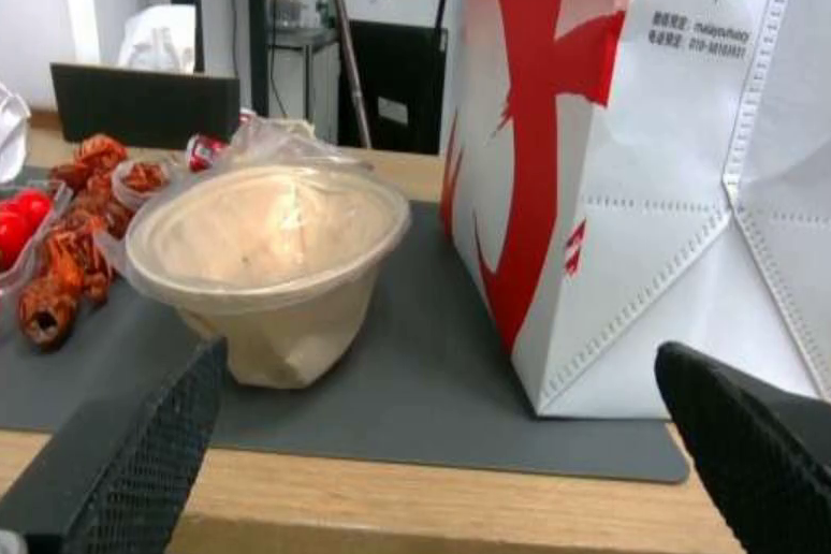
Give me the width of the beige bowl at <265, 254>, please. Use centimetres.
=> 13.9 centimetres
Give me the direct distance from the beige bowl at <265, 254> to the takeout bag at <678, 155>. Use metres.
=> 0.254 metres
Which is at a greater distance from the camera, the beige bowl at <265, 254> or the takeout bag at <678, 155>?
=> The beige bowl
